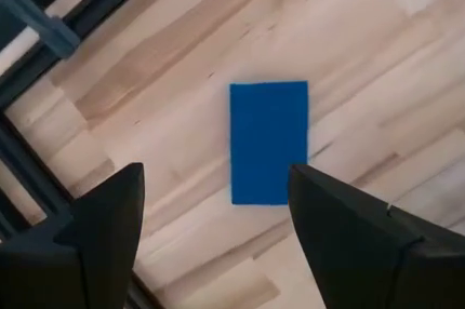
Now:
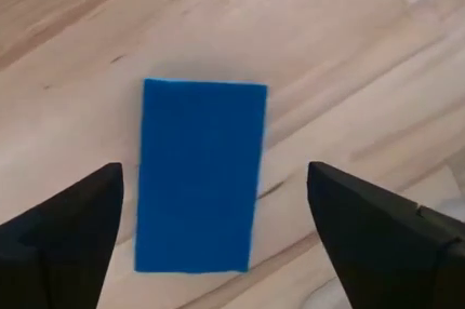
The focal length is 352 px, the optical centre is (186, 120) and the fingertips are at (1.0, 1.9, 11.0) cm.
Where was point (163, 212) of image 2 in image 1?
[247, 166]
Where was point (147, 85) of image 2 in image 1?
[232, 88]
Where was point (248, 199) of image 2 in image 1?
[302, 156]
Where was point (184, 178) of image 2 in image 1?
[258, 145]
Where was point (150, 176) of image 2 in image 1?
[237, 146]
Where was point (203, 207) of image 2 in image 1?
[272, 163]
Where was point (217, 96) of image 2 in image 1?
[275, 92]
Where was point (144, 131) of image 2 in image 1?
[231, 116]
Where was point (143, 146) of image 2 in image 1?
[231, 126]
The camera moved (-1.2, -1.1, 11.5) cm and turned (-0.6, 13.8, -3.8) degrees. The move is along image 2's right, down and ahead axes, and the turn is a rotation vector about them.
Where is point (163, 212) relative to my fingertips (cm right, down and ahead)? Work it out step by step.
Same point in image 1: (247, 166)
Lens distortion: small
With the camera's turn undone = (247, 166) rotated by (0.6, -13.8, 3.8) degrees = (159, 163)
Parallax in y = 163 - 212 = -49 px
Pixels from centre = 163 - 120 = 43 px
Depth = (focal length * move down - pixels from centre * move ahead) / parallax = (352 * (-1.1) - 43 * 11.5) / (-49) = (-387.2 - 494.5) / (-49) = -881.7 / (-49) = 18.0 cm
Right of the camera = (x - centre x) * depth / focal length = (163 - 186) * 18.0 / 352 = -1.2 cm
Down from the camera = (y - centre y) * depth / focal length = (212 - 120) * 18.0 / 352 = 4.7 cm
From the fingertips = (right, down, depth) - fingertips = (-1.2, 4.7, 18.0) - (1.0, 1.9, 11.0) = (-2.2, 2.8, 7.0) cm
Between the fingers? no
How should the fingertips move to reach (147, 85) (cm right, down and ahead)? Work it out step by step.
Same point in image 1: (232, 88)
Lens distortion: small
With the camera's turn undone = (232, 88) rotated by (0.6, -13.8, 3.8) degrees = (149, 85)
Parallax in x = 149 - 147 = 2 px, too small to triangulate
Estimated depth: about 16.8 cm
Right of the camera = (x - centre x) * depth / focal length = (147 - 186) * 16.8 / 352 = -1.9 cm
Down from the camera = (y - centre y) * depth / focal length = (85 - 120) * 16.8 / 352 = -1.7 cm
From the fingertips = (right, down, depth) - fingertips = (-1.9, -1.7, 16.8) - (1.0, 1.9, 11.0) = (-2.9, -3.6, 5.8) cm
Between the fingers? no
